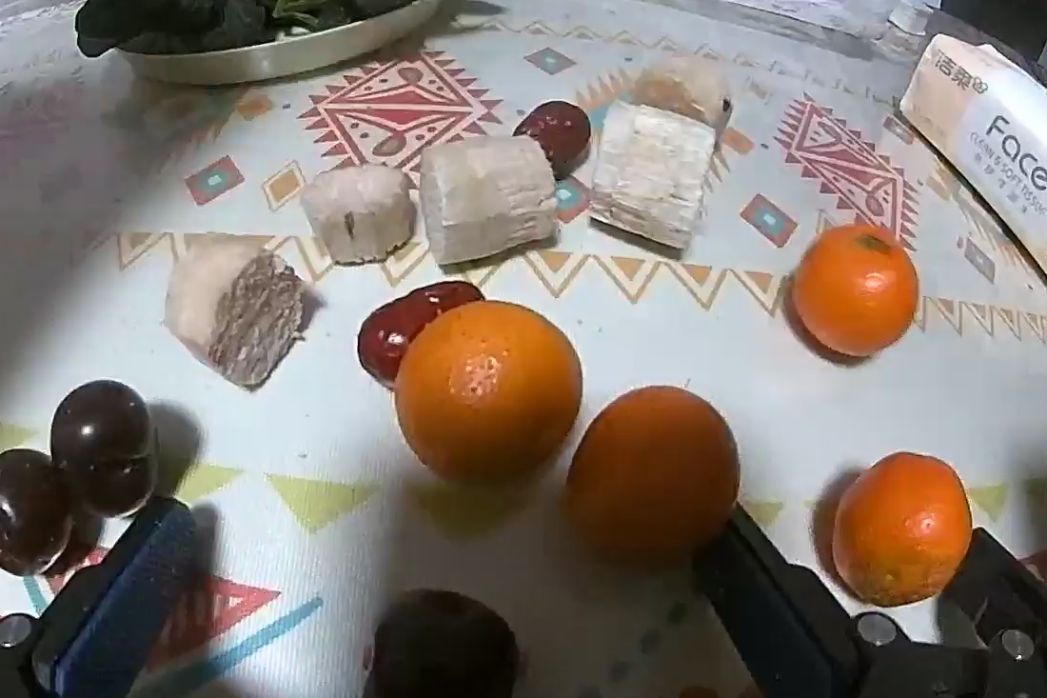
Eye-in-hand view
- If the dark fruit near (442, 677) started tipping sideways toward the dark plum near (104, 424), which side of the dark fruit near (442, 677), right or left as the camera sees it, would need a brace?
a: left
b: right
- a
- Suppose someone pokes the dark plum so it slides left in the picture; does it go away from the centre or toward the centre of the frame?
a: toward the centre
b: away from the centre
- b
